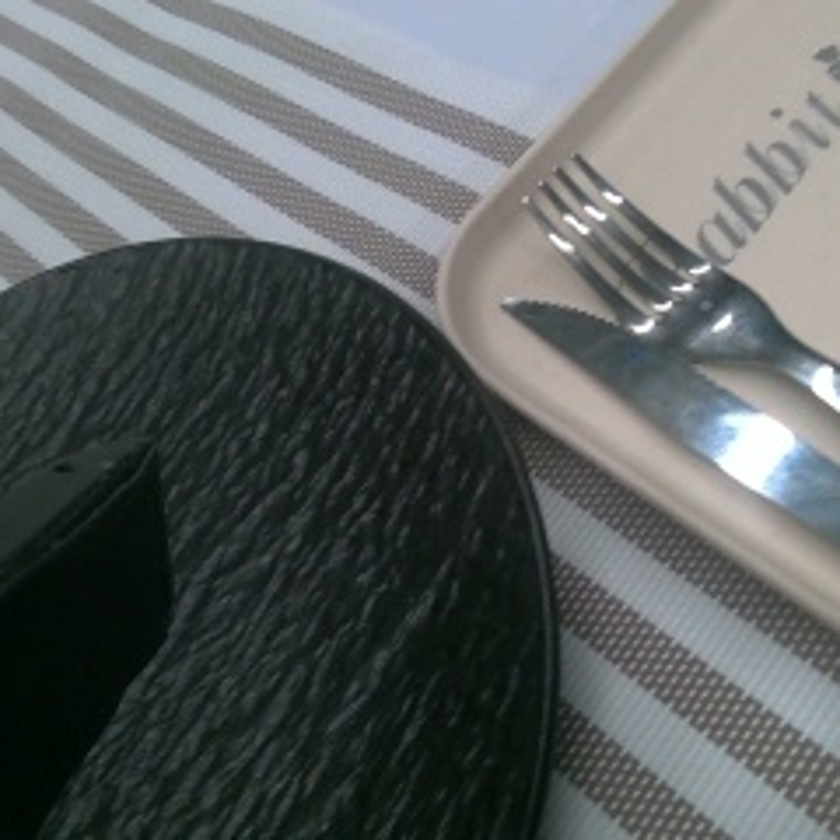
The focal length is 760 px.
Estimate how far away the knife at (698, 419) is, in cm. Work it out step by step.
True size ≈ 1.5 cm
Opposite edges: (682, 445), (719, 389)
Apparent size = √((719 - 682)² + (445 - 389)²) = 67 px
Depth = focal length × true size / apparent size = 760 × 1.5 / 67 = 17.0 cm
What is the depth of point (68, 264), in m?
0.21
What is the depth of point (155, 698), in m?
0.16
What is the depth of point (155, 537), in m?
0.09
